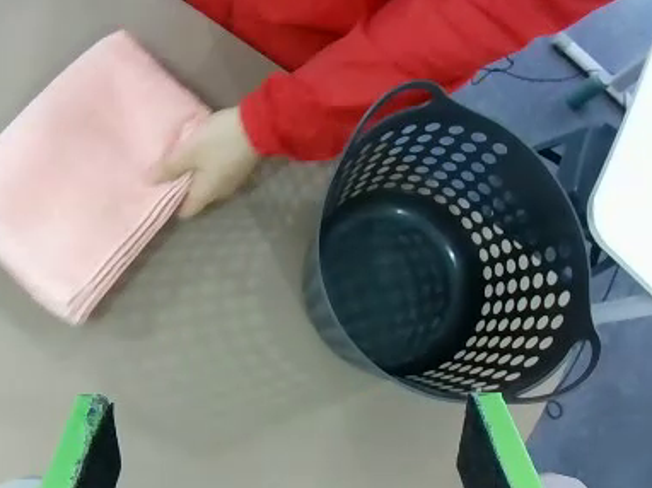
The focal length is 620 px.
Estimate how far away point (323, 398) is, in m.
0.642
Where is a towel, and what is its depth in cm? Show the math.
Location: (74, 169)
Edge pixels: (3, 268), (178, 82)
Size in pixels = √((178 − 3)² + (268 − 82)²) = 255 px
Real size ≈ 26.2 cm
Distance from the camera = focal length × real size / size in pixels = 620 × 26.2 / 255 = 63.7 cm
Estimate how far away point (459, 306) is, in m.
0.668
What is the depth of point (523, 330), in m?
0.550
